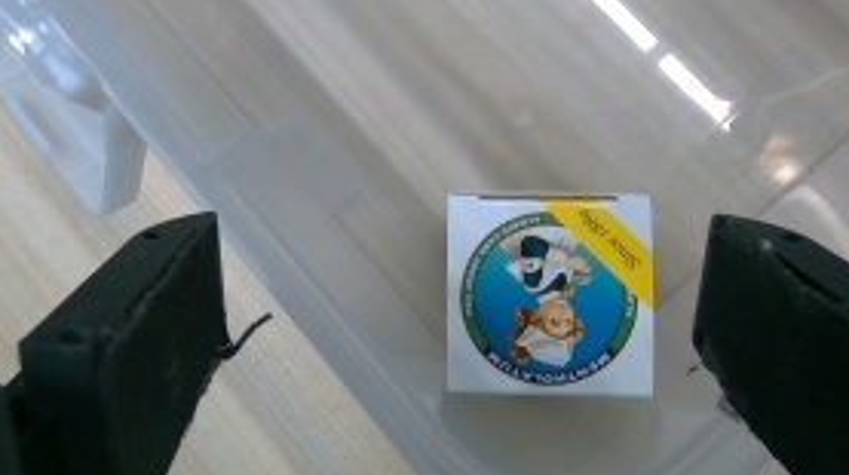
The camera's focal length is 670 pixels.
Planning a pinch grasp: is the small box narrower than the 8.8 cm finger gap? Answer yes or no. Yes.
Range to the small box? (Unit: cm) 14.7 cm.
